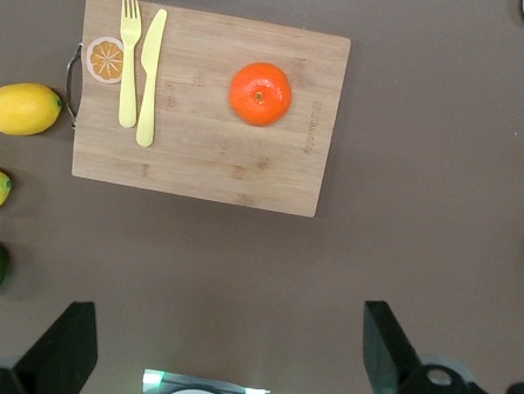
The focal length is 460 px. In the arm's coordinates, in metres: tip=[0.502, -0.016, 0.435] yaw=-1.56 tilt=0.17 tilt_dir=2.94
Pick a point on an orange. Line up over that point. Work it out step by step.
Orange: at (260, 87)
Spot straight below the gripper: (262, 111)
Offset right in the image ≈ -0.002 m
Offset up in the image ≈ 0.027 m
Image right, in the arm's axes = (cos(yaw), sin(yaw)) = (cos(-1.56), sin(-1.56)) = (0.011, -1.000)
Image up, in the arm's axes = (-sin(yaw), cos(yaw)) = (1.000, 0.011)
Move = offset right × image right + offset up × image up = -0.002 × (0.011, -1.000) + 0.027 × (1.000, 0.011) = (0.027, 0.002) m
New position = tip + move = (0.502, -0.016) + (0.027, 0.002) = (0.529, -0.014) m
Length of the move = √(0.027² + 0.002²) = 0.027 m
Lined up to begin with (within 0.02 m)? 0.027 ≥ 0.02, so no
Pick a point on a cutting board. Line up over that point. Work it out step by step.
Cutting board: at (210, 157)
Spot straight below the gripper: (262, 111)
Offset right in the image ≈ -0.070 m
Offset up in the image ≈ -0.069 m
Image right, in the arm's axes = (cos(yaw), sin(yaw)) = (cos(-1.56), sin(-1.56)) = (0.011, -1.000)
Image up, in the arm's axes = (-sin(yaw), cos(yaw)) = (1.000, 0.011)
Move = offset right × image right + offset up × image up = -0.070 × (0.011, -1.000) + (-0.069) × (1.000, 0.011) = (-0.070, 0.069) m
New position = tip + move = (0.502, -0.016) + (-0.070, 0.069) = (0.432, 0.053) m
Length of the move = √((-0.070)² + 0.069²) = 0.098 m
Lined up to begin with (within 0.02 m)? 0.098 ≥ 0.02, so no
